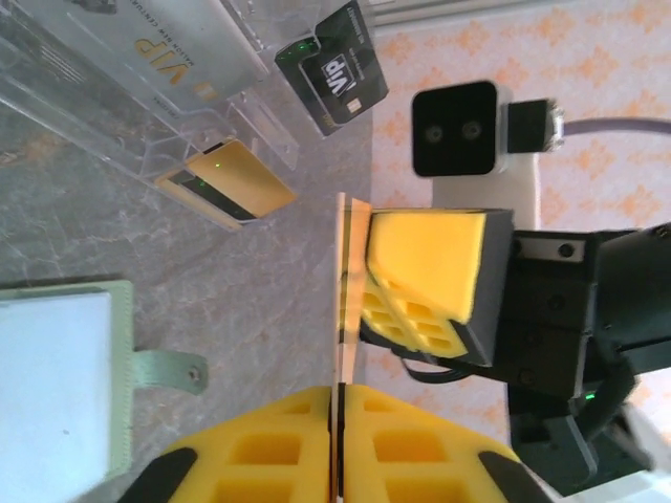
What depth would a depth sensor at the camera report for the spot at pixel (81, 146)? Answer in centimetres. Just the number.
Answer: 19.8
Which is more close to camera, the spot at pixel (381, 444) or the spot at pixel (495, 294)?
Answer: spot at pixel (381, 444)
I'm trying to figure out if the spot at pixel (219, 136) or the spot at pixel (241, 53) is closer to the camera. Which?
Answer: spot at pixel (241, 53)
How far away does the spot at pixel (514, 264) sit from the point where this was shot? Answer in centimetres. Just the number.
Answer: 16.3
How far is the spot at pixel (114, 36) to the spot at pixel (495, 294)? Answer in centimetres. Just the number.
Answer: 18.1
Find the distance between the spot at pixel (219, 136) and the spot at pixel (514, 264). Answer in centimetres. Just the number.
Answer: 16.7
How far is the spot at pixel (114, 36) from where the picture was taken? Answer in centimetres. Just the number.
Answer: 16.9
